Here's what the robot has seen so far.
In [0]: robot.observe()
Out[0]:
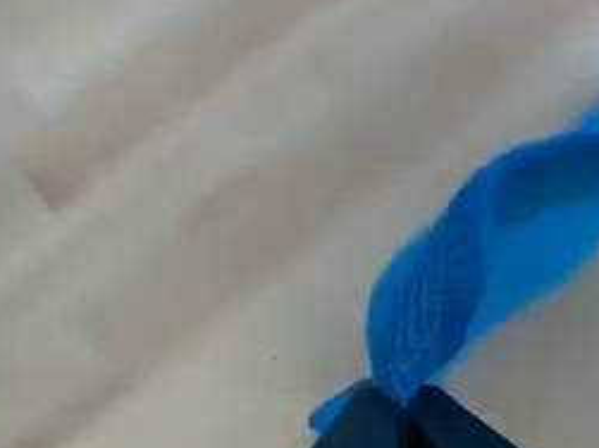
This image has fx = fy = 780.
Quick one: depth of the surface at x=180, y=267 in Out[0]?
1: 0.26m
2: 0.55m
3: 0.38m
3
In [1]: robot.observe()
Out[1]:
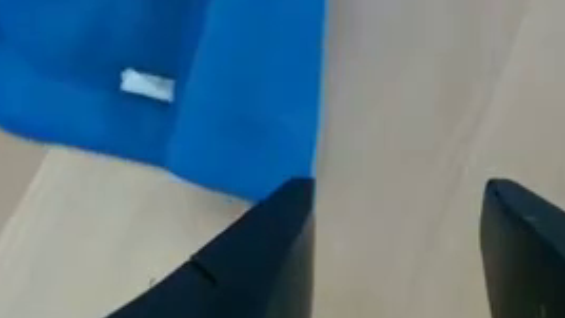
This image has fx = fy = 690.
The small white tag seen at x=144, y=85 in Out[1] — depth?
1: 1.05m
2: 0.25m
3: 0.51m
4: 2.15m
2
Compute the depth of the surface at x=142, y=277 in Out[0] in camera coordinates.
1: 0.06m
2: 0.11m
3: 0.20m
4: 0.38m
4
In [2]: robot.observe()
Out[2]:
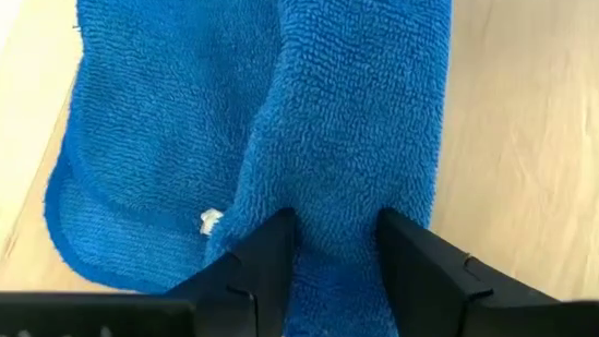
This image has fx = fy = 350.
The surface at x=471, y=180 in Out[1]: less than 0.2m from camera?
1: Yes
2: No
2
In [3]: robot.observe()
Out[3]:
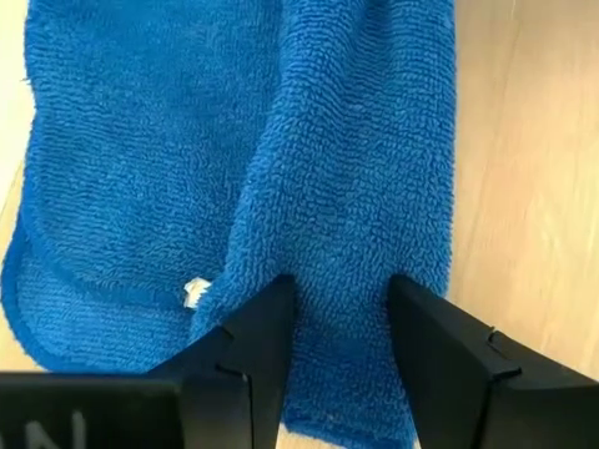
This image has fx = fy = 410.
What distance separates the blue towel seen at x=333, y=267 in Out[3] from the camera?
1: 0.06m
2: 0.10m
2
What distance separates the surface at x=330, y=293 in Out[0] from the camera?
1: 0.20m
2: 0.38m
2
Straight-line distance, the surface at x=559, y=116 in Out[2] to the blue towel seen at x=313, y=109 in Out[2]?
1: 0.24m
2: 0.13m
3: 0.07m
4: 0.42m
3
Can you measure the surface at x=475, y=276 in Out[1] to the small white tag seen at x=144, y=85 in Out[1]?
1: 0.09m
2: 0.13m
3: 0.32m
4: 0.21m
2
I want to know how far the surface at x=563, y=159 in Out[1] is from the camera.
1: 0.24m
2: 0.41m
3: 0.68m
1
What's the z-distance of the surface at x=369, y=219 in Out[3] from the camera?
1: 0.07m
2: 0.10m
2
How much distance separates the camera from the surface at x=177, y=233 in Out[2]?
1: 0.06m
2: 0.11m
2
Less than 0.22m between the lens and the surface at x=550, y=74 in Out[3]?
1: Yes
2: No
1
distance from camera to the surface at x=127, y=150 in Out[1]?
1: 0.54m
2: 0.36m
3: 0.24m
3
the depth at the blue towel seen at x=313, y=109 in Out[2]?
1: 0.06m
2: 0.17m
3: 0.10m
3
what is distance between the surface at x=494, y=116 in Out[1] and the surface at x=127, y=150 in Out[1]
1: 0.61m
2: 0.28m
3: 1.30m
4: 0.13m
4
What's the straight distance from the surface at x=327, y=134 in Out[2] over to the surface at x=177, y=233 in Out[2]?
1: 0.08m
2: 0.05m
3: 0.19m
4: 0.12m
2
